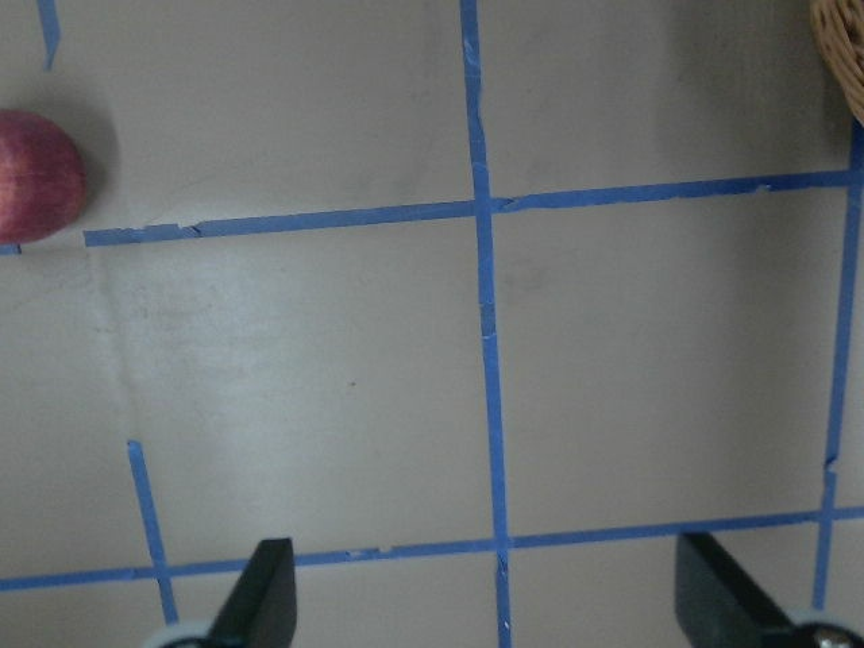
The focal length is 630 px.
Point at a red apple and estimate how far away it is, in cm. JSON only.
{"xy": [39, 174], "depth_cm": 33.3}
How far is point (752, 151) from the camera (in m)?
0.364
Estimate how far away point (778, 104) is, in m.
0.359
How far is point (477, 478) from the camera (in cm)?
40.5
